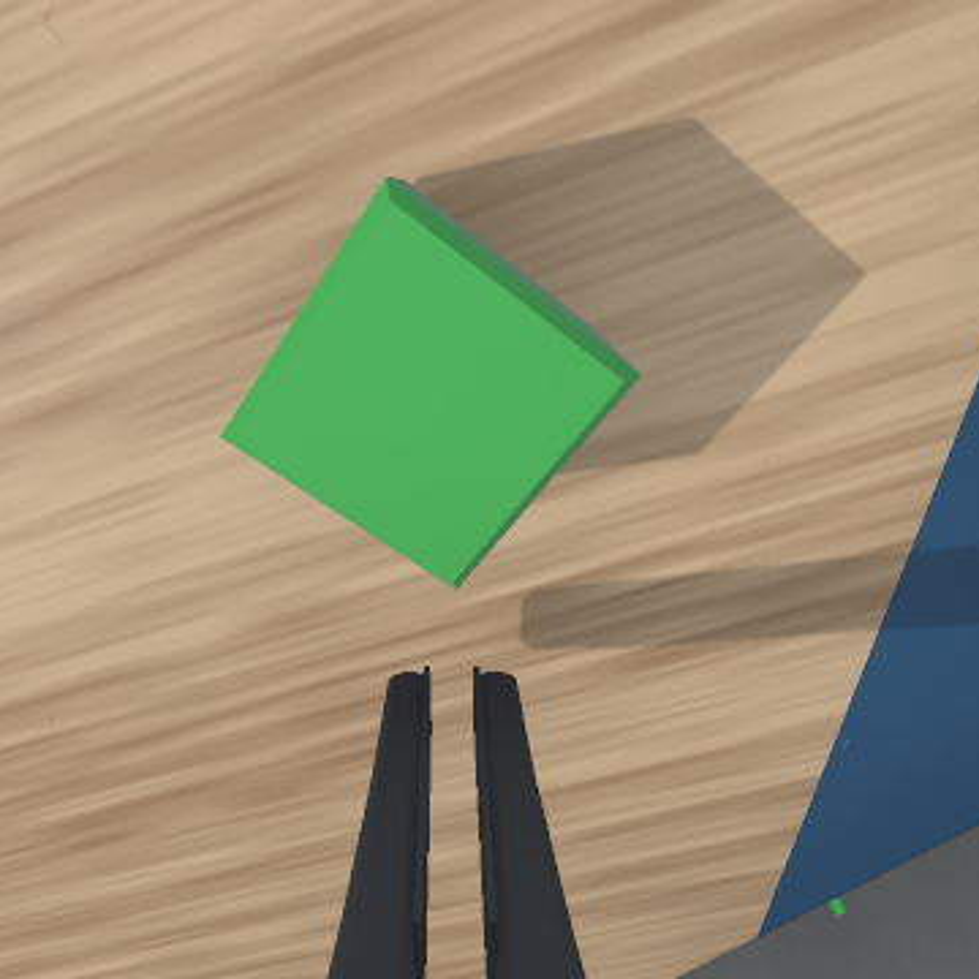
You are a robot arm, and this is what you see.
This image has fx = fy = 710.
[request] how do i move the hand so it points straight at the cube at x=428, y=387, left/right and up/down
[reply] Left by 0.3 centimetres / up by 5.0 centimetres
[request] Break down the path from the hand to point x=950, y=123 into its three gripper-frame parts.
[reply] Right by 6.0 centimetres / up by 7.4 centimetres / forward by 1.8 centimetres
